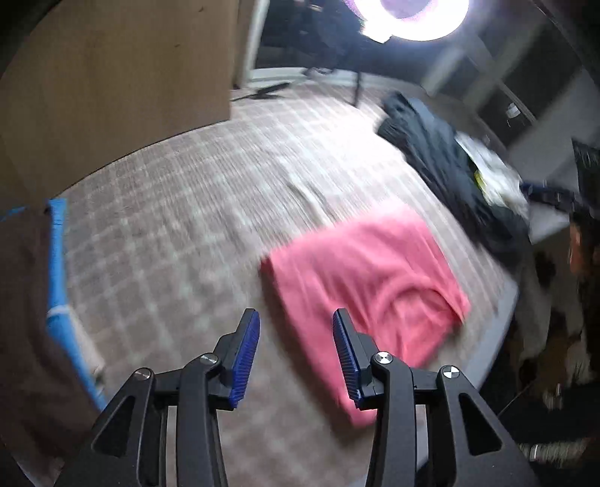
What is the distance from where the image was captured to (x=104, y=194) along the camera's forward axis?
23.6 cm

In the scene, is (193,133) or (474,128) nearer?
(193,133)

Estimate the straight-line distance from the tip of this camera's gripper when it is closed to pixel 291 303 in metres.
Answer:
0.117

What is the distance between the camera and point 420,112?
1.335 feet

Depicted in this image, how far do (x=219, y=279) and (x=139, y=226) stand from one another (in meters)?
0.128

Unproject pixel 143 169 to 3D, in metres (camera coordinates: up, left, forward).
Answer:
(0.120, 0.225, 0.266)

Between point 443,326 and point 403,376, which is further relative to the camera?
point 443,326

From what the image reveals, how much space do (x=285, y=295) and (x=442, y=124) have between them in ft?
1.665

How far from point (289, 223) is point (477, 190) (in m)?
0.403

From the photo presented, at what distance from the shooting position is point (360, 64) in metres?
0.496

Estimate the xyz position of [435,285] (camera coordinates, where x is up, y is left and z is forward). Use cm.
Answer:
(-4.9, -20.1, 29.1)

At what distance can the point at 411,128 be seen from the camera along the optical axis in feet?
1.324

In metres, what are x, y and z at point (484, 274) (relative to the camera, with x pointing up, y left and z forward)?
(-0.046, -0.369, 0.344)

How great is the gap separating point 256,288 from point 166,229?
13.2 cm

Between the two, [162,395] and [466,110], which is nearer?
[162,395]

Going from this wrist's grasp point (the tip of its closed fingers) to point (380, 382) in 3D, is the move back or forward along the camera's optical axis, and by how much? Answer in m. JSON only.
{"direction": "back", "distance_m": 0.063}

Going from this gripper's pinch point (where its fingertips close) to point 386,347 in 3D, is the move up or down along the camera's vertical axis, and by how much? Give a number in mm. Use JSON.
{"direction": "down", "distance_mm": 77}

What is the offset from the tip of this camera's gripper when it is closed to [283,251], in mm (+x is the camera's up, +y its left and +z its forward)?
(35, 15, 133)

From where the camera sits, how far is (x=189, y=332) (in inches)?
8.35

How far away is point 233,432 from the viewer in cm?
18.0

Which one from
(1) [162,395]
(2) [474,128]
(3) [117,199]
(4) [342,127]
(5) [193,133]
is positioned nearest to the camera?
(1) [162,395]

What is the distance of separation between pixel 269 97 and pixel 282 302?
40.3 centimetres

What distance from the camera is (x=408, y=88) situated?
670mm

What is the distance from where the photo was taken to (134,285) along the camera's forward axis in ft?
0.696

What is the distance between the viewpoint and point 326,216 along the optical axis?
1.021 feet

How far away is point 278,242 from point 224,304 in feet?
0.322

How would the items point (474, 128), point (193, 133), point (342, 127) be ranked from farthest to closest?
point (474, 128) → point (342, 127) → point (193, 133)
